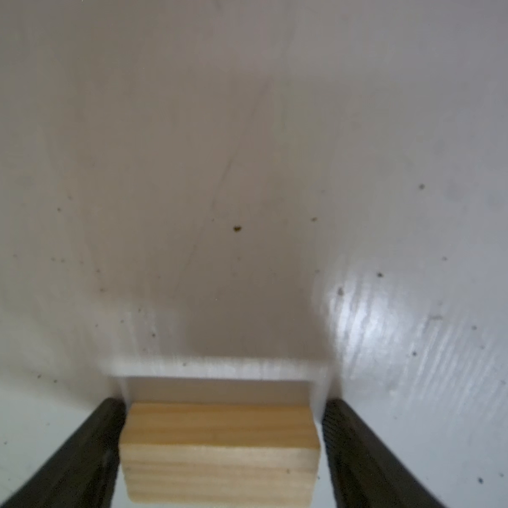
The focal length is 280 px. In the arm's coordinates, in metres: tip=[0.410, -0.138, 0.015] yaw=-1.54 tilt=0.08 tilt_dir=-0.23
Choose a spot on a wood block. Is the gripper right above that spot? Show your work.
Wood block: pixel (199, 454)
Where the gripper would land: (225, 413)
Offset right in the image ≈ -0.008 m
Offset up in the image ≈ 0.002 m
Image right, in the arm's axes = (cos(yaw), sin(yaw)) = (cos(-1.54), sin(-1.54)) = (0.031, -1.000)
Image up, in the arm's axes = (-sin(yaw), cos(yaw)) = (1.000, 0.031)
Move = offset right × image right + offset up × image up = -0.008 × (0.031, -1.000) + 0.002 × (1.000, 0.031) = (0.002, 0.008) m
Target = tip + move = (0.410, -0.138) + (0.002, 0.008) = (0.412, -0.130) m
Distance to move = √(0.002² + 0.008²) = 0.008 m
Lined up (within 0.02 m)? 0.008 < 0.02, so yes
